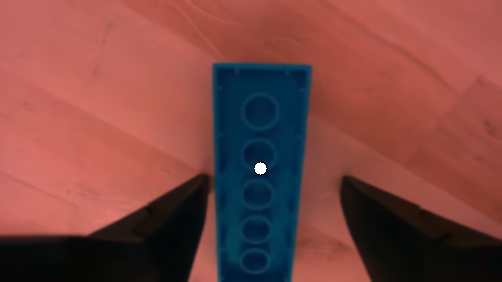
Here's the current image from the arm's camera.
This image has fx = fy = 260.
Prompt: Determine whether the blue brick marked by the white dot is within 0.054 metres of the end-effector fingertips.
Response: yes

